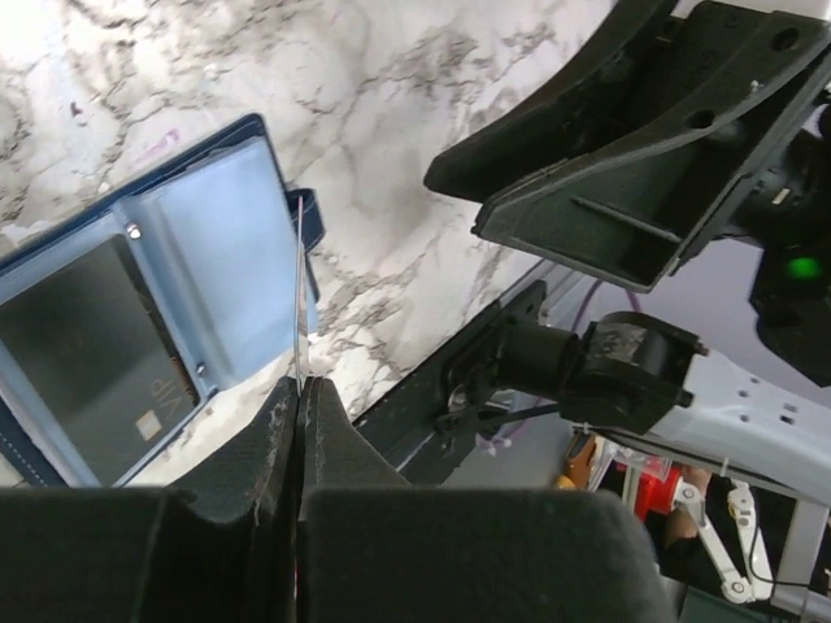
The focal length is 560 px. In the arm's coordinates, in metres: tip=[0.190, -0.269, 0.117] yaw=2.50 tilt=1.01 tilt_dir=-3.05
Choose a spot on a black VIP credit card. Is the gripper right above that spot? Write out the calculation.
Black VIP credit card: at (82, 331)
Going straight down, the gripper lands at: (118, 326)
Gap right in the picture: about -0.013 m
Gap up in the picture: about 0.001 m
Picture right, in the arm's axes = (cos(yaw), sin(yaw)) = (cos(2.50), sin(2.50)) = (-0.801, 0.598)
Picture up, in the arm's axes = (-sin(yaw), cos(yaw)) = (-0.598, -0.801)
Move = gap right * picture right + gap up * picture up = -0.013 * (-0.801, 0.598) + 0.001 * (-0.598, -0.801) = (0.010, -0.009) m
New position = tip + move = (0.190, -0.269) + (0.010, -0.009) = (0.200, -0.278) m
Length of the move = sqrt(0.010^2 + (-0.009)^2) = 0.013 m
Lined up (within 0.02 m)? 0.013 < 0.02, so yes
